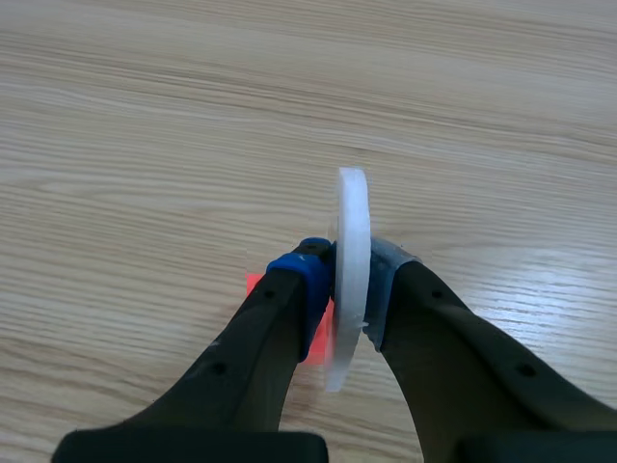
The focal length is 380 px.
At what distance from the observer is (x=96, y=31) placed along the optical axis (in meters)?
0.26

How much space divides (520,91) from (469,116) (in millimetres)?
52

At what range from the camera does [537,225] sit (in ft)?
0.68

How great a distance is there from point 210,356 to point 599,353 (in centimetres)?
18.1

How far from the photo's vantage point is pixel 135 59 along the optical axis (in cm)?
25.2

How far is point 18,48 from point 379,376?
0.995 ft

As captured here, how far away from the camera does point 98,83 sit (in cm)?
23.9

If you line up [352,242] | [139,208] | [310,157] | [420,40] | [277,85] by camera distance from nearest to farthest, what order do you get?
[352,242] → [139,208] → [310,157] → [277,85] → [420,40]

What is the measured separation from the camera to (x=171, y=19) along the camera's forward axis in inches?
10.86

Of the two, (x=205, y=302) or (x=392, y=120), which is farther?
(x=392, y=120)

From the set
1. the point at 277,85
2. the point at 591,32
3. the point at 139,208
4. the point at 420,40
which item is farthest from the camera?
the point at 591,32

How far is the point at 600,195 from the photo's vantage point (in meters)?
0.22

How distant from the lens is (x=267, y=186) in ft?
0.68

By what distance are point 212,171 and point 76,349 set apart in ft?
0.36

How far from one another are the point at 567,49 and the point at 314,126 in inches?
8.73

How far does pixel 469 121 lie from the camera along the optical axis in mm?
244

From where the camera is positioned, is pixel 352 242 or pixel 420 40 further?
pixel 420 40

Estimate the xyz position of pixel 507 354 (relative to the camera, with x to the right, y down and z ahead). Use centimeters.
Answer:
(4.3, 2.5, 8.2)

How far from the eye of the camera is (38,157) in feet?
0.68

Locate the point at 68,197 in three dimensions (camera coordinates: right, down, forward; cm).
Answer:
(-12.7, -2.2, 19.7)

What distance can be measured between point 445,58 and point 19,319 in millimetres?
302

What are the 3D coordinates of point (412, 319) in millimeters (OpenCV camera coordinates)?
(29, 24, 110)

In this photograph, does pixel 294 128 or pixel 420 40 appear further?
pixel 420 40
